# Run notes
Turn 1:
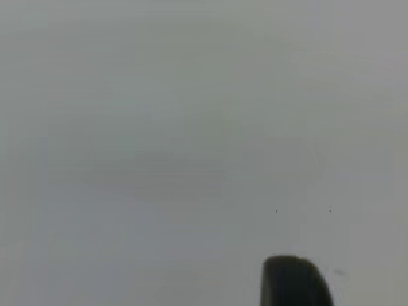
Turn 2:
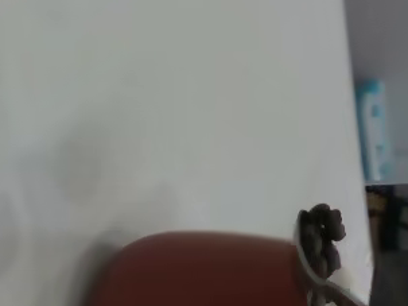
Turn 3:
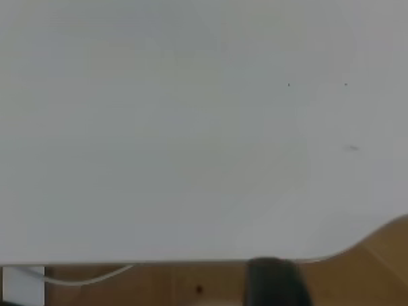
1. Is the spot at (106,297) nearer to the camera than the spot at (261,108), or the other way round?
Between the spot at (106,297) and the spot at (261,108), the nearer to the camera turns out to be the spot at (261,108).
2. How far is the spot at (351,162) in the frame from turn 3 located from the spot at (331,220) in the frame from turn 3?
The distance of the spot at (351,162) in the frame from turn 3 from the spot at (331,220) in the frame from turn 3 is about 34 mm.
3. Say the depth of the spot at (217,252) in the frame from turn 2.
From where the picture was taken, the spot at (217,252) in the frame from turn 2 is about 300 mm away.
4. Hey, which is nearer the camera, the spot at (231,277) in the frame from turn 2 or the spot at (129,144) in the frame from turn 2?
Between the spot at (231,277) in the frame from turn 2 and the spot at (129,144) in the frame from turn 2, the one more in the foreground is the spot at (231,277) in the frame from turn 2.
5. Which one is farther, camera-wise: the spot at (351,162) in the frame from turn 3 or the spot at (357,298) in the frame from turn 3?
Given the spot at (351,162) in the frame from turn 3 and the spot at (357,298) in the frame from turn 3, the farther one from the lens is the spot at (357,298) in the frame from turn 3.
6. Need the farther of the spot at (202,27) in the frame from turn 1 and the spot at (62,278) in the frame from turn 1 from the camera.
Comparing how far the spot at (202,27) in the frame from turn 1 and the spot at (62,278) in the frame from turn 1 are from the camera, the farther is the spot at (202,27) in the frame from turn 1.
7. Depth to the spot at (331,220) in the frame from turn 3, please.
The range from the camera to the spot at (331,220) in the frame from turn 3 is 447 mm.
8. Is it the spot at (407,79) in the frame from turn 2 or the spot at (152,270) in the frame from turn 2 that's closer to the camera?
When the spot at (407,79) in the frame from turn 2 and the spot at (152,270) in the frame from turn 2 are compared by distance to the camera, the closer is the spot at (152,270) in the frame from turn 2.
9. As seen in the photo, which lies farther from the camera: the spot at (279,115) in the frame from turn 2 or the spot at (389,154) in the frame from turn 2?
Checking the spot at (279,115) in the frame from turn 2 against the spot at (389,154) in the frame from turn 2, the farther from the camera turns out to be the spot at (389,154) in the frame from turn 2.
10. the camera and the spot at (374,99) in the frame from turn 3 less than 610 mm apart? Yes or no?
Yes.
